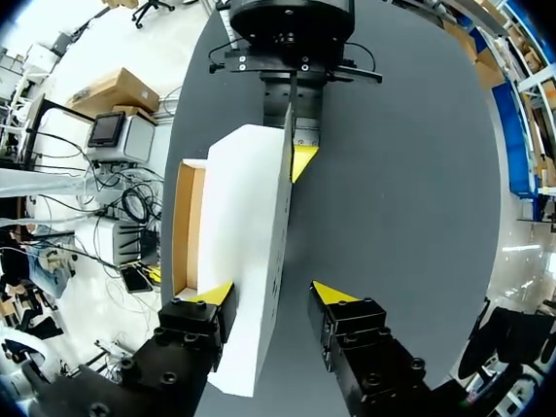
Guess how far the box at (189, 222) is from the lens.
28.5 cm
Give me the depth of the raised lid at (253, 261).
12.6 cm
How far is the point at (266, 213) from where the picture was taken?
12.3 cm
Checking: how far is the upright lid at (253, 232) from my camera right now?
12.5 cm
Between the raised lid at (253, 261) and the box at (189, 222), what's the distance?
19.9 cm
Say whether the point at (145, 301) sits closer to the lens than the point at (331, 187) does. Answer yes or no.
No
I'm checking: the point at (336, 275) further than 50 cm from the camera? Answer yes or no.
No
